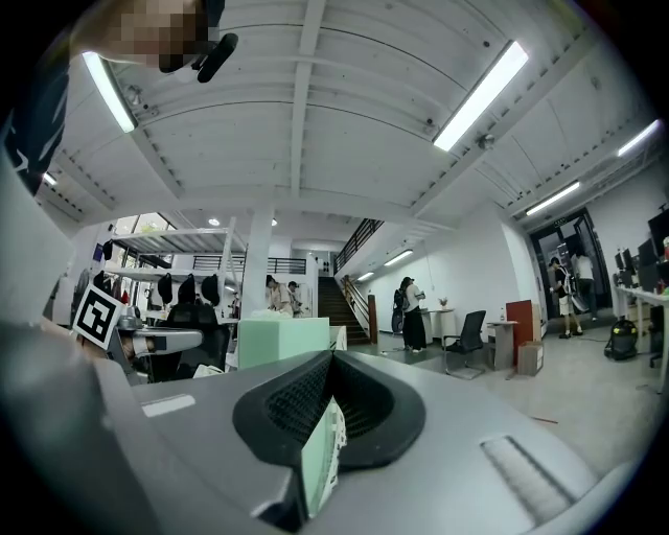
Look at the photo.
**Question:** farther from camera: the surface at [258, 273] or the surface at [346, 248]?
**Answer:** The surface at [346, 248] is the more distant one.

**Question:** Estimate the distance from the camera to the surface at [278, 177]. Use m.
**Answer:** The camera is 1.93 metres from the surface at [278, 177].

**Question:** Report the depth value at the surface at [197, 177]. Use m.
**Answer:** Maybe 1.64 metres.

**Question:** Say which is more distant from the camera: the surface at [354, 273] or the surface at [452, 358].
**Answer:** It would be the surface at [354, 273].

**Question:** i need the depth for the surface at [208, 286]
Use m.
**Answer:** Close to 1.10 metres.

**Question:** Kindly provide the distance between the surface at [346, 248] and the surface at [452, 358]. Use m.
**Answer:** Estimated: 3.94 metres.

